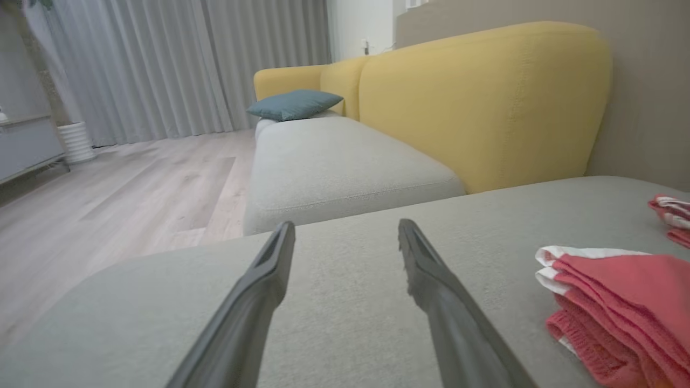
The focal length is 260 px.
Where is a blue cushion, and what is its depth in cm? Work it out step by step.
Pixel: (294, 103)
Endpoints: (247, 110), (342, 99)
Size in the image = sqrt((342 - 247)^2 + (110 - 99)^2) = 96 px
True size: about 63.9 cm
Distance from the camera = focal length * true size / size in the image = 260 * 63.9 / 96 = 173.1 cm
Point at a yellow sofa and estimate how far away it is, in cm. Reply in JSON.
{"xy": [485, 97], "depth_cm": 61.6}
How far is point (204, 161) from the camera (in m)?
2.17
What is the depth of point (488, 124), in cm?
62.0
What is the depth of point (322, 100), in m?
1.66
